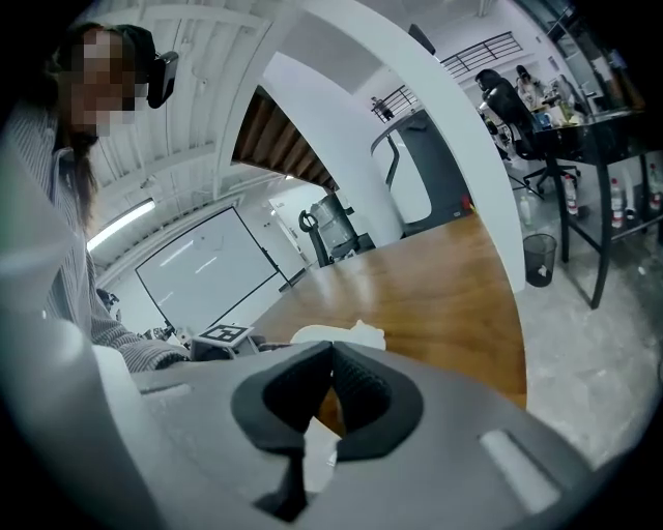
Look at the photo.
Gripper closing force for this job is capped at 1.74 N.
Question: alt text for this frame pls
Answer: Fisheye wrist-camera view of a black-jawed gripper over a wooden tabletop in a bright office, with a person in a striped top at the left.

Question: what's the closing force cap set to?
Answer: The closing force is capped at 1.74 N.

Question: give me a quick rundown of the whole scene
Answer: A gripper with black jaws is in the foreground, facing a shiny wooden tabletop with a white object on it. A person with a blurred face and a striped top is on the left, near a cube with a black-and-white marker pattern. Behind are a whiteboard-like panel, office chairs, a black desk with bottles beneath it and a waste bin on a grey floor.

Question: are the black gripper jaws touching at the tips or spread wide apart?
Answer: Touching or nearly touching at the tips.

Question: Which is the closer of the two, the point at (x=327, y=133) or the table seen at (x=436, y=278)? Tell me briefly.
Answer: The table seen at (x=436, y=278).

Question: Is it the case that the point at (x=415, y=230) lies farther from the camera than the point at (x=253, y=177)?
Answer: No.

